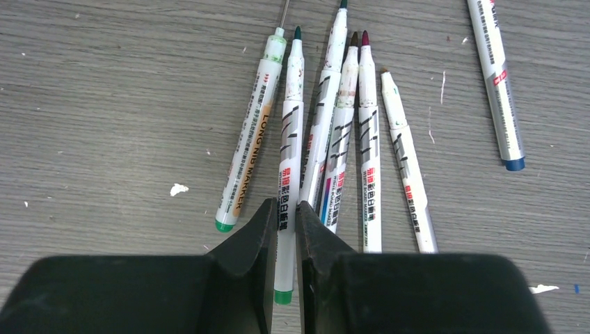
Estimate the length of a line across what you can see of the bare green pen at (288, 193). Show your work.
Real span ≈ 13.3 cm
Edges: (283, 304), (297, 26)
Span in pixels = √((297 - 283)² + (304 - 26)²) = 278 px
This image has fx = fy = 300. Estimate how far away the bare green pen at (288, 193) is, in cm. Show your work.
Distance = focal length × real span / span in pixels = 300 × 13.3 / 278 = 14.4 cm
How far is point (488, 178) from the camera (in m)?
0.173
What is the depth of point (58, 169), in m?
0.158
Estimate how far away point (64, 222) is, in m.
0.166
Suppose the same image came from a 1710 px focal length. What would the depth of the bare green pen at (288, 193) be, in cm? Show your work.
Distance = focal length × real span / span in pixels = 1710 × 13.3 / 278 = 81.8 cm
